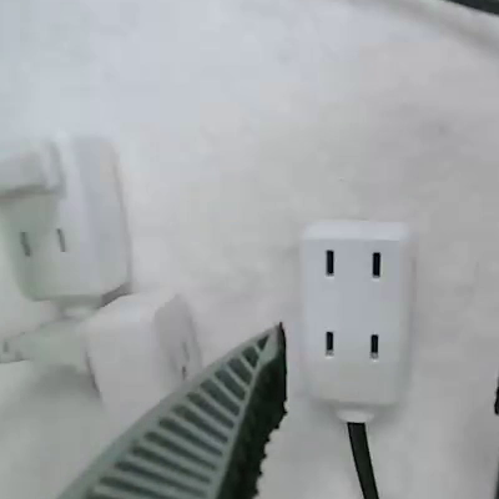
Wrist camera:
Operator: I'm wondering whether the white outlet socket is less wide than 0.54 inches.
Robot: no
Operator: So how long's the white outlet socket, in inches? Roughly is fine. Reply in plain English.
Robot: Based on the photo, the length of the white outlet socket is estimated at 2 inches.
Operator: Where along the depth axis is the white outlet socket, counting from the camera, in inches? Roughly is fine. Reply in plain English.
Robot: Along the camera's viewing axis, the white outlet socket is 5 inches out.
